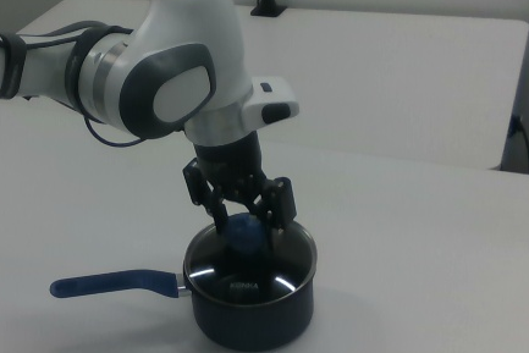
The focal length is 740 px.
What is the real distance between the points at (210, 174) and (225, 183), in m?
0.044
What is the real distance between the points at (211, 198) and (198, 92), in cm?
21.5
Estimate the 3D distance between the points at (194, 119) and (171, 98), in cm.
9.0
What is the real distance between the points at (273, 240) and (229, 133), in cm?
17.0
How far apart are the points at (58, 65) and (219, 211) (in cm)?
30.1
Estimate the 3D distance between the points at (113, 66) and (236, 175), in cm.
21.1
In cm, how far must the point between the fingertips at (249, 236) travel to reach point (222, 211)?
4.6
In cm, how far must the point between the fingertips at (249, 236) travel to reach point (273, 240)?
4.8
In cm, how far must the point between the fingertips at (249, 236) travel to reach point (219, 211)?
4.9
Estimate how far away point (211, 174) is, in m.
0.847
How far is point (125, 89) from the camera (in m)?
0.699
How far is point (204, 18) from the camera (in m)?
0.727
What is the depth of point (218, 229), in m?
0.953
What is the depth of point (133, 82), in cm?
69.7
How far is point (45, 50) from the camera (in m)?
0.758
